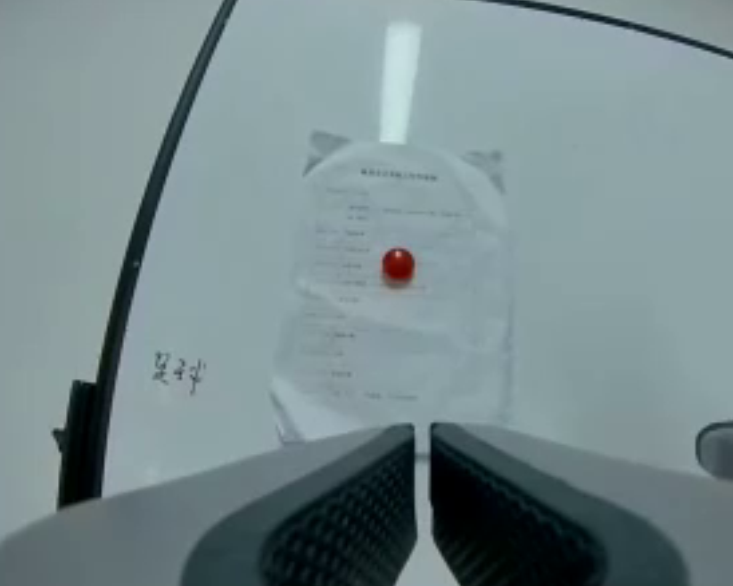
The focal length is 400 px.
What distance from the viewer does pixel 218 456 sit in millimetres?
334

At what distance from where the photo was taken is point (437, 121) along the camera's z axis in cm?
41.8

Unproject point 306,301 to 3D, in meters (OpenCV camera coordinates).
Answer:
(-0.054, 0.008, 0.366)

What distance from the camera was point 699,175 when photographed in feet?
1.310

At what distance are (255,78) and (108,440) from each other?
41.0cm

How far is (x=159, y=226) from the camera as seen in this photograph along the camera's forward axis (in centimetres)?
39.2

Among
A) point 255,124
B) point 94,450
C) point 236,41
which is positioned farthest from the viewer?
point 236,41

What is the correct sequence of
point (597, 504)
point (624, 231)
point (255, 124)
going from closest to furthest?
point (597, 504) → point (624, 231) → point (255, 124)

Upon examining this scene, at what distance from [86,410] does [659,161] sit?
2.216ft

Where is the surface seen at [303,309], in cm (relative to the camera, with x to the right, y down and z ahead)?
(-5.6, 1.5, 36.5)

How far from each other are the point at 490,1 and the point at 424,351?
51.7 cm

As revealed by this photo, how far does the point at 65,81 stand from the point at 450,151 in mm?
1076

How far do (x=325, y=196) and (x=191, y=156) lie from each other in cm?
15.9

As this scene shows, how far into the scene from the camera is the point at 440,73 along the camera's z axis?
1.441ft

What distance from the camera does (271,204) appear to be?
1.291 feet

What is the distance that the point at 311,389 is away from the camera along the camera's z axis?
346mm

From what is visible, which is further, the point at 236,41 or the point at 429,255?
the point at 236,41

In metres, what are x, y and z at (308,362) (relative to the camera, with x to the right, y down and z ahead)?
(-0.050, 0.060, 0.352)

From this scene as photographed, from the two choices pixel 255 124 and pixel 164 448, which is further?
pixel 255 124

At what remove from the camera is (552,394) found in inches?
13.31

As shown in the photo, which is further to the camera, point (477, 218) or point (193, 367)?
point (477, 218)

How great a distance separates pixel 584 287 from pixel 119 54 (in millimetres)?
1191

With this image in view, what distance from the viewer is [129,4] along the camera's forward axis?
95.6 cm
